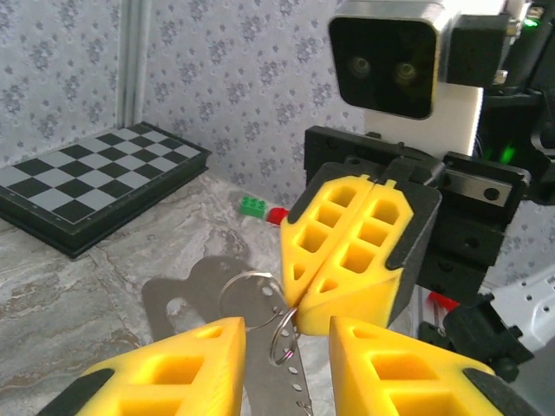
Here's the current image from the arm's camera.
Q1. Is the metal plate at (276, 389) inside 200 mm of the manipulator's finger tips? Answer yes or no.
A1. No.

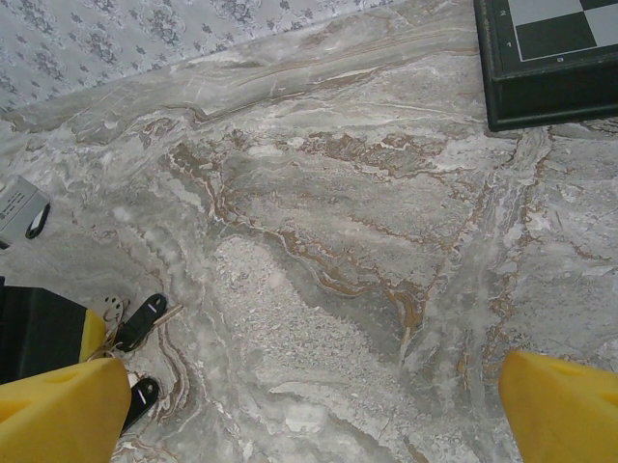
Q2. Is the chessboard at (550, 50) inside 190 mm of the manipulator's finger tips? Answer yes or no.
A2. No.

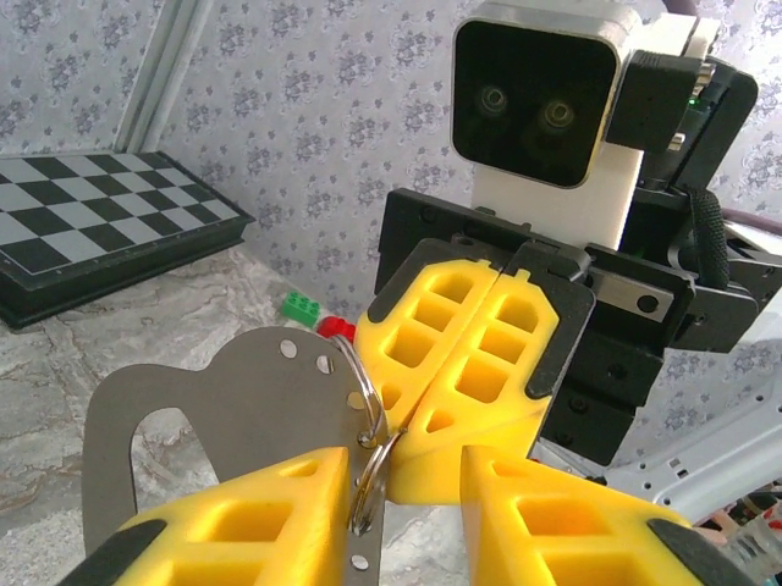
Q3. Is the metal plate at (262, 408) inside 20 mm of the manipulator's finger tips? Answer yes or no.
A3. No.

